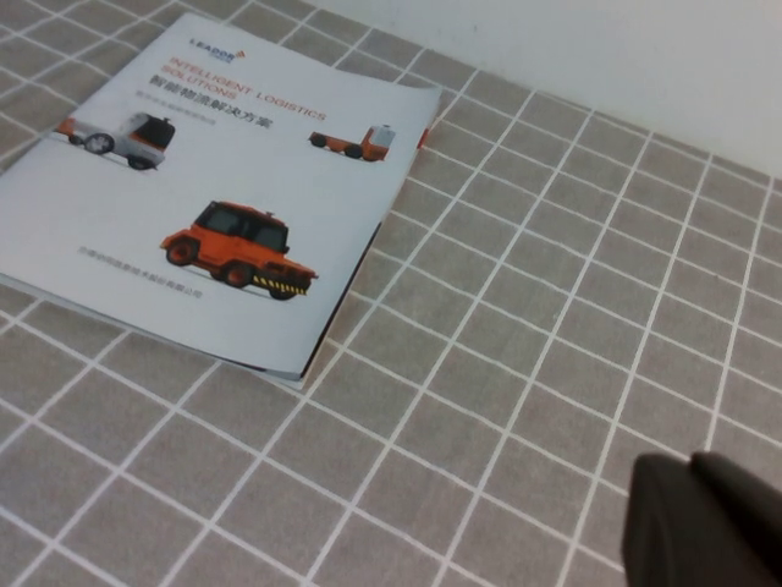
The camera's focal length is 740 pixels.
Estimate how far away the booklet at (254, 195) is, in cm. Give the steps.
Real size ≈ 21.6 cm
Endpoints: (62, 122), (370, 240)
Size in pixels = √((370 − 62)² + (240 − 122)²) = 330 px
Depth = focal length × real size ÷ size in pixels = 740 × 21.6 ÷ 330 = 48.4 cm
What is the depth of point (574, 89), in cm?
60.3
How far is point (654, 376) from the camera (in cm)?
43.2
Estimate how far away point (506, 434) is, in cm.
38.7
